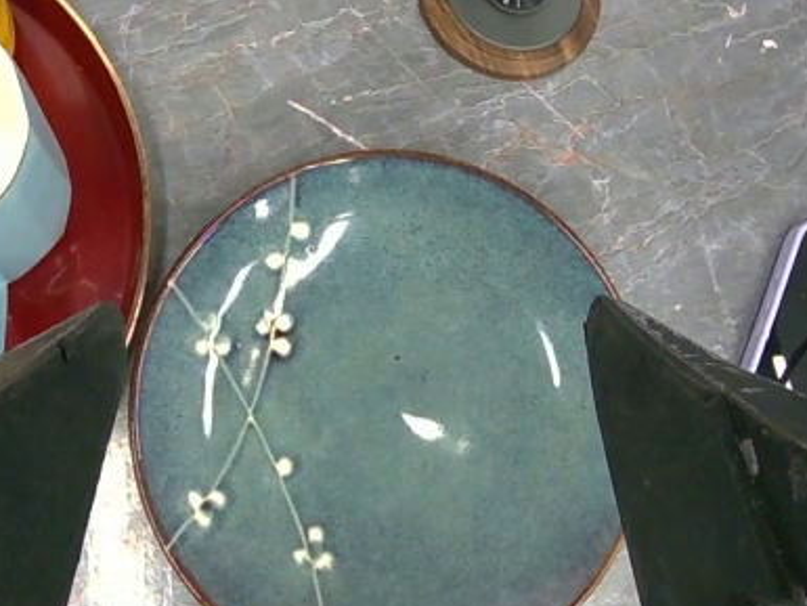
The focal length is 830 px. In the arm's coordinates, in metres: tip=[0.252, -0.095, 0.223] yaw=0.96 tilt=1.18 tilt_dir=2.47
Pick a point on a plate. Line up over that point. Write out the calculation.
Plate: at (405, 542)
Where the gripper would land: (293, 406)
Offset right in the picture ≈ 0.046 m
Offset up in the picture ≈ -0.053 m
Picture right, in the arm's axes = (cos(yaw), sin(yaw)) = (cos(0.96), sin(0.96)) = (0.574, 0.819)
Picture up, in the arm's axes = (-sin(yaw), cos(yaw)) = (-0.819, 0.574)
Move = offset right × picture right + offset up × picture up = 0.046 × (0.574, 0.819) + (-0.053) × (-0.819, 0.574) = (0.070, 0.007) m
New position = tip + move = (0.252, -0.095) + (0.070, 0.007) = (0.322, -0.088) m
Length of the move = √(0.070² + 0.007²) = 0.070 m
Lined up already (within 0.02 m)? 0.070 ≥ 0.02, so no
